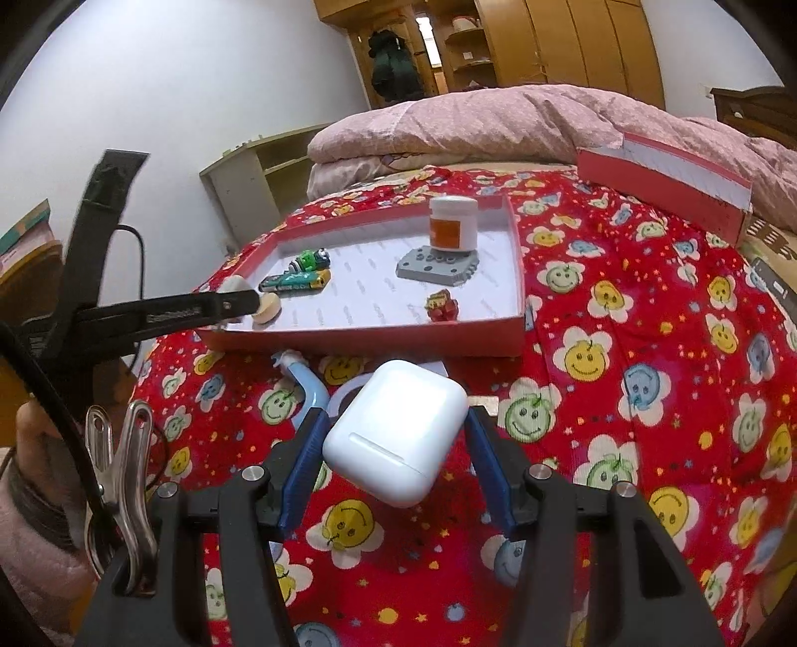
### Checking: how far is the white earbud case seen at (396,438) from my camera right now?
The depth is 101 millimetres.

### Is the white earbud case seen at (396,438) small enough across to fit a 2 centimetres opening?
Nope

